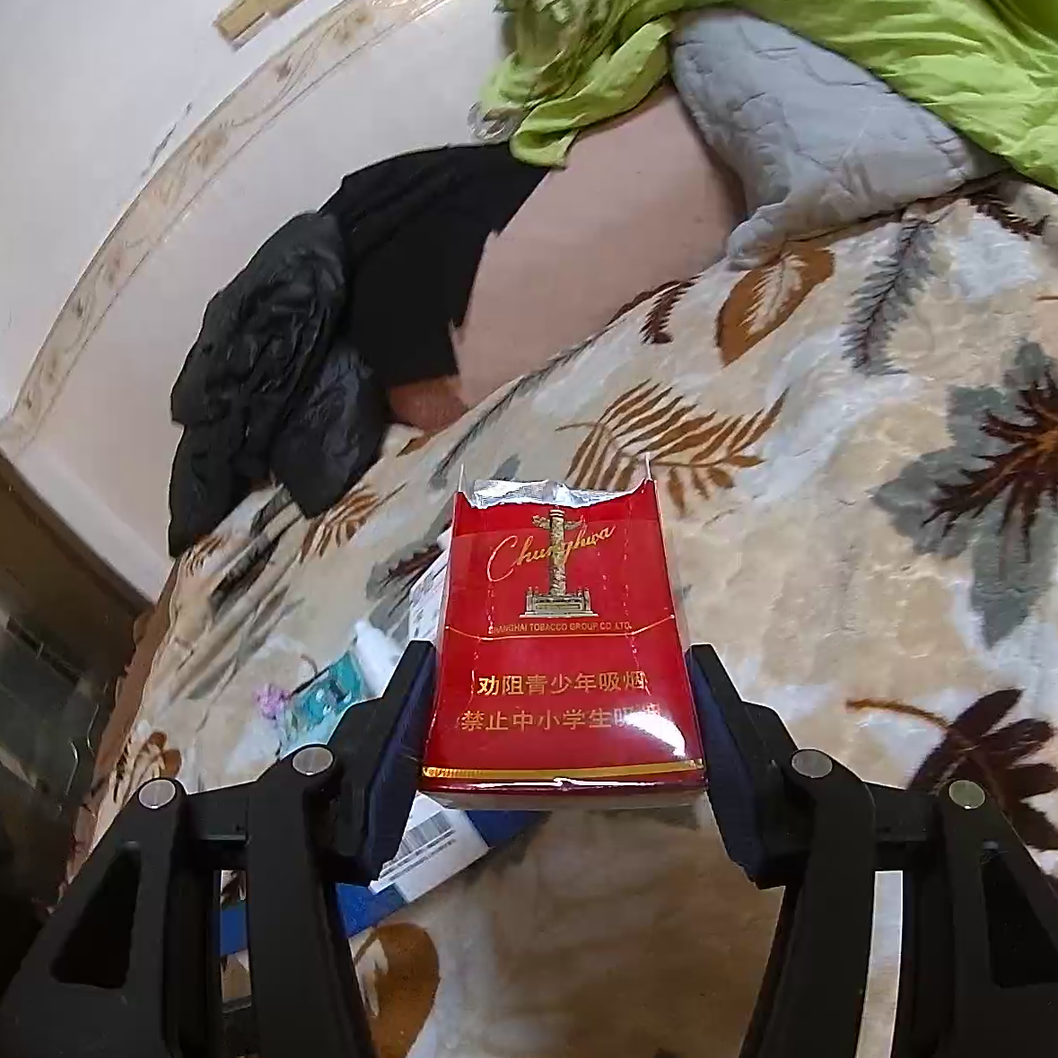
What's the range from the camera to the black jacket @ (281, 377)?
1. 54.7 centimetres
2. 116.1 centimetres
1.
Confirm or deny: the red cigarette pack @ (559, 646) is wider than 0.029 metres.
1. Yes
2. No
1.
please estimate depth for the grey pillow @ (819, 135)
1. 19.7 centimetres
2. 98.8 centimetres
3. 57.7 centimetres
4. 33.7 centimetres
4.
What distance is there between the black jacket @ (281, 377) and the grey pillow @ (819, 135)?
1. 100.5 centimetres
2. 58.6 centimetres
2.
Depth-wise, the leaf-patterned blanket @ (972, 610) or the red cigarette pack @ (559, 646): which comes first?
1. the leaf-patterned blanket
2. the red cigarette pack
2.
